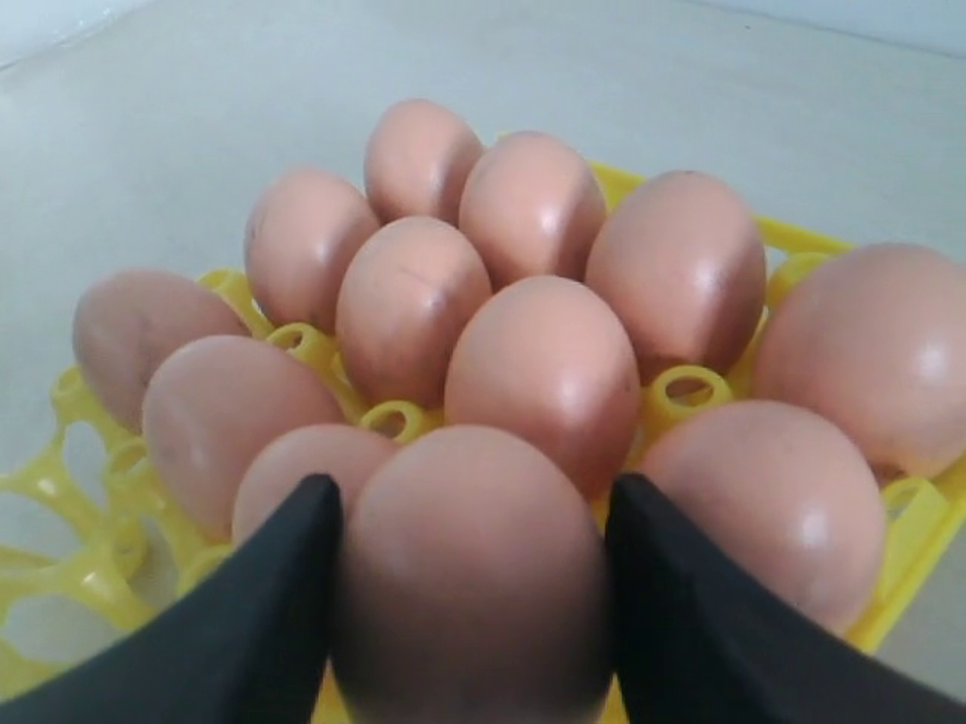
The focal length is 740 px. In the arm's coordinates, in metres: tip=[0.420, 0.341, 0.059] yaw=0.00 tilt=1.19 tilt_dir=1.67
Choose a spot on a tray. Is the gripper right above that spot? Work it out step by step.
Tray: pixel (687, 395)
Spot straight below the gripper: (477, 528)
Gap right in the picture: about 0.042 m
Gap up in the picture: about 0.047 m
Picture right, in the arm's axes = (cos(yaw), sin(yaw)) = (cos(0.00), sin(0.00)) = (1.000, 0.000)
Picture up, in the arm's axes = (-sin(yaw), cos(yaw)) = (0.000, 1.000)
Move = gap right * picture right + gap up * picture up = 0.042 * (1.000, 0.000) + 0.047 * (0.000, 1.000) = (0.042, 0.047) m
New position = tip + move = (0.420, 0.341) + (0.042, 0.047) = (0.462, 0.388) m
Length of the move = sqrt(0.042^2 + 0.047^2) = 0.063 m
Lined up (within 0.02 m)? 0.063 >= 0.02, so no
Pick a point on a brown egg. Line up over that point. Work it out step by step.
Brown egg: pixel (471, 573)
Spot straight below the gripper: (477, 528)
Gap right in the picture: about 0.004 m
Gap up in the picture: about -0.020 m
Picture right, in the arm's axes = (cos(yaw), sin(yaw)) = (cos(0.00), sin(0.00)) = (1.000, 0.000)
Picture up, in the arm's axes = (-sin(yaw), cos(yaw)) = (0.000, 1.000)
Move = gap right * picture right + gap up * picture up = 0.004 * (1.000, 0.000) + (-0.020) * (0.000, 1.000) = (0.004, -0.020) m
New position = tip + move = (0.420, 0.341) + (0.004, -0.020) = (0.424, 0.321) m
Length of the move = sqrt(0.004^2 + (-0.020)^2) = 0.02040 m
Already lined up (within 0.02 m)? 0.02040 >= 0.02, so no
